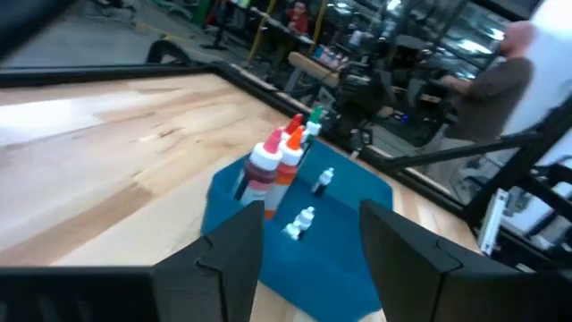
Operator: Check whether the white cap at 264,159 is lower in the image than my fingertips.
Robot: no
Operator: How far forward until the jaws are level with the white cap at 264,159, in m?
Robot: around 0.157 m
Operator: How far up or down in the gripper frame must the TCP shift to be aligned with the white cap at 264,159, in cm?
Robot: 3.3 cm down
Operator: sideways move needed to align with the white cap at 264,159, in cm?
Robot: 3.2 cm left
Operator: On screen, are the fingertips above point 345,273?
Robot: yes
